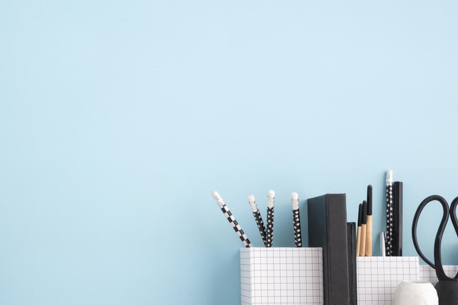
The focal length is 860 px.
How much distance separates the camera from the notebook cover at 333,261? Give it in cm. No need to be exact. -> Depth: 94 centimetres.
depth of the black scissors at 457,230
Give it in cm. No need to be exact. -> That's 97 centimetres.
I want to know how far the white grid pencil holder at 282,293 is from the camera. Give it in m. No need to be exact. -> The white grid pencil holder at 282,293 sits about 0.96 metres away.
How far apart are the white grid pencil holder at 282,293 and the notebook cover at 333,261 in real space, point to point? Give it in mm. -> I get 67 millimetres.
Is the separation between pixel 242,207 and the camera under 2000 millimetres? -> Yes.
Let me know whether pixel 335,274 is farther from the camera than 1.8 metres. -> No.
